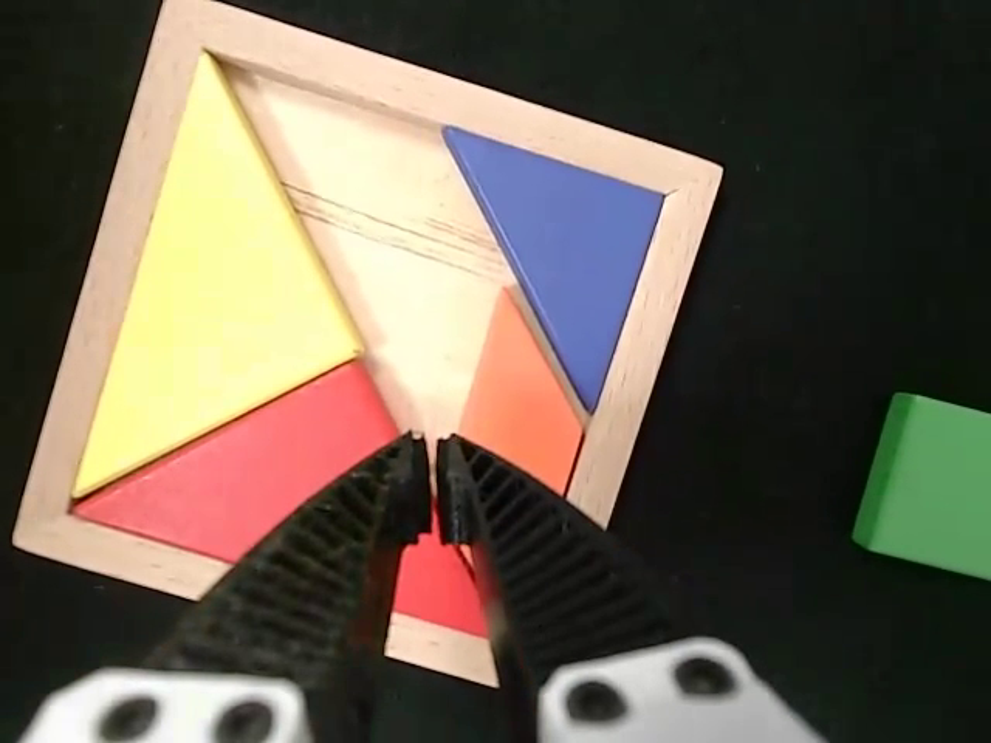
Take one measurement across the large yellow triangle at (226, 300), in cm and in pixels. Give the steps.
Physical span: about 4.8 cm
Endpoints: (136, 274), (357, 339)
Apparent span = sqrt((357 - 136)^2 + (339 - 274)^2) = 230 px
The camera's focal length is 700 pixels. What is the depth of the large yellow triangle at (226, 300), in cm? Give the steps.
Depth = focal length * physical span / apparent span = 700 * 4.8 / 230 = 14.6 cm
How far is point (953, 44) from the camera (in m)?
0.154
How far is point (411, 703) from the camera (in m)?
0.158
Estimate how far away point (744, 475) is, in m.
0.157
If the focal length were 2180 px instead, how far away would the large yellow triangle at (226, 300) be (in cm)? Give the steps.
Depth = focal length * physical span / apparent span = 2180 * 4.8 / 230 = 45.5 cm
